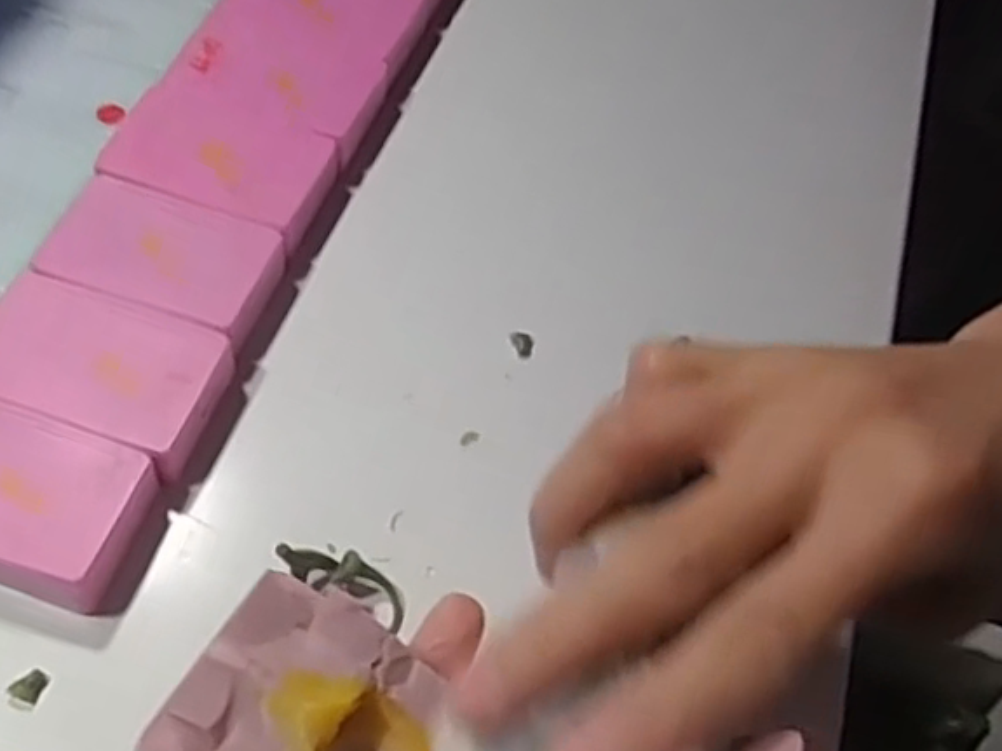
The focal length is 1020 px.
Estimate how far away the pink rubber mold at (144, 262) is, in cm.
32.3
